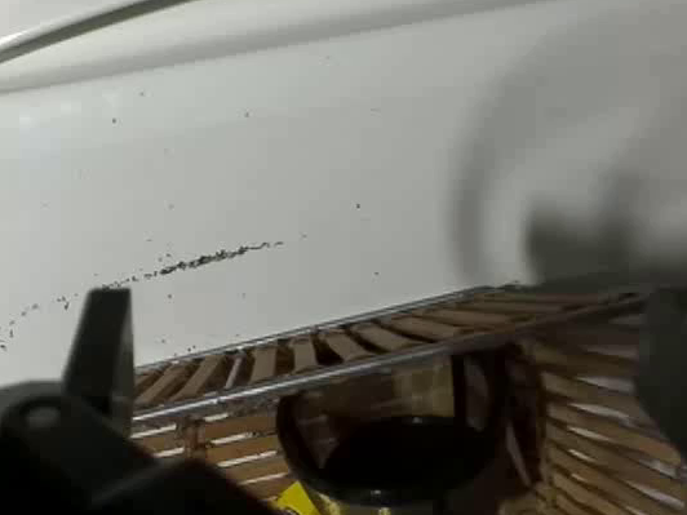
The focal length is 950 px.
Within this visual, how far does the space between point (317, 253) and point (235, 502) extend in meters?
0.334

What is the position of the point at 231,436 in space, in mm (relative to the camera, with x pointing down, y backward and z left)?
(84, -443, 53)

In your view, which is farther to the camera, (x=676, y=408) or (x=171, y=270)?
(x=171, y=270)

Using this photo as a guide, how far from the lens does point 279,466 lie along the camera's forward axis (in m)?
0.447

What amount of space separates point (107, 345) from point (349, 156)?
0.929 feet

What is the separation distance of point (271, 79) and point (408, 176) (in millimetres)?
74

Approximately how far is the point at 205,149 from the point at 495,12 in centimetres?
13.2

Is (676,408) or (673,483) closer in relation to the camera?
(676,408)

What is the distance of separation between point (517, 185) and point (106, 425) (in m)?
0.333

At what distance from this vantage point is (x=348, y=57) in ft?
1.284

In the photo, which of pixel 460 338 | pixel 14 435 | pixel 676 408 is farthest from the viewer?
pixel 460 338

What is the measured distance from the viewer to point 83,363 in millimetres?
130

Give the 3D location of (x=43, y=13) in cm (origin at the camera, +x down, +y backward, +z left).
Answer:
(-10.2, -38.0, 12.5)

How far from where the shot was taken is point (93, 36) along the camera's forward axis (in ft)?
1.249

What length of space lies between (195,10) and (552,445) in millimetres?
251

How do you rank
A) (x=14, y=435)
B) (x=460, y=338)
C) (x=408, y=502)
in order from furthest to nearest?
(x=460, y=338)
(x=408, y=502)
(x=14, y=435)

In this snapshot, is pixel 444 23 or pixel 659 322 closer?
pixel 659 322

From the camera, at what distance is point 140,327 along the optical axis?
0.431 metres

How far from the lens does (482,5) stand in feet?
1.301

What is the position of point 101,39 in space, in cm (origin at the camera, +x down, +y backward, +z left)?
(-9.1, -38.1, 10.1)

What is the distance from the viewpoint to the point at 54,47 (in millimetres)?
380

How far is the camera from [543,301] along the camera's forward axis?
438 millimetres

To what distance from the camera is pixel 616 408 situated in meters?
0.408
